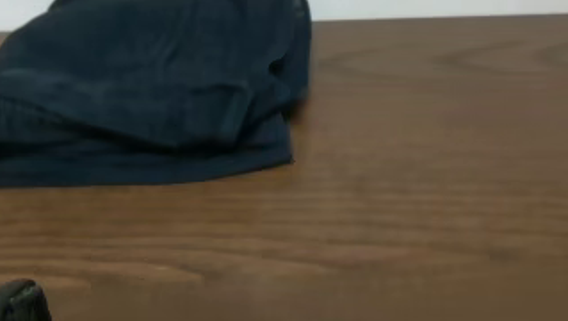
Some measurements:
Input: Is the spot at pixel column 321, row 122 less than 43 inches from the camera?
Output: yes
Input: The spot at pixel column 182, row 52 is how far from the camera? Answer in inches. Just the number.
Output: 19.0
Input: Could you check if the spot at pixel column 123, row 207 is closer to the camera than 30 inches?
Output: yes
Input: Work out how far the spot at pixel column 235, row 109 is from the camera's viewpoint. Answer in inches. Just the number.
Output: 14.9
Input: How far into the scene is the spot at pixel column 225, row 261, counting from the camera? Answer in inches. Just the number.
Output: 13.2
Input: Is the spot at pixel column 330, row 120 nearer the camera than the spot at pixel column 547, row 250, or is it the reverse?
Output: spot at pixel column 547, row 250
